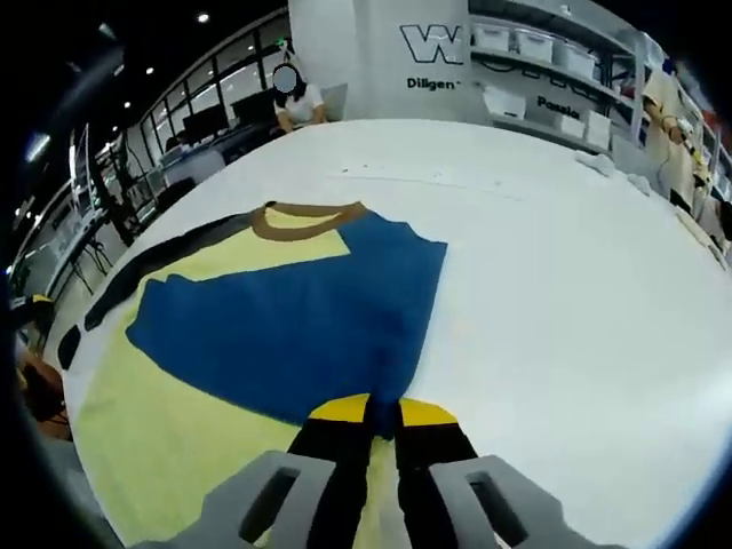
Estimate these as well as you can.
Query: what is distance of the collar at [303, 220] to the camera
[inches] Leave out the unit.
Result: 9.6
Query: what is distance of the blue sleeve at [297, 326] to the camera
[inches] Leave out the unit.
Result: 5.7
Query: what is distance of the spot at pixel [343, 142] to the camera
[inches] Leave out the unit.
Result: 19.9
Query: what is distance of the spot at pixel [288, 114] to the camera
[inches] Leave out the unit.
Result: 57.4
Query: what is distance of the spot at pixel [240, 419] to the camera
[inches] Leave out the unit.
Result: 4.3
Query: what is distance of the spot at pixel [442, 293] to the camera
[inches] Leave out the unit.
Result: 6.6
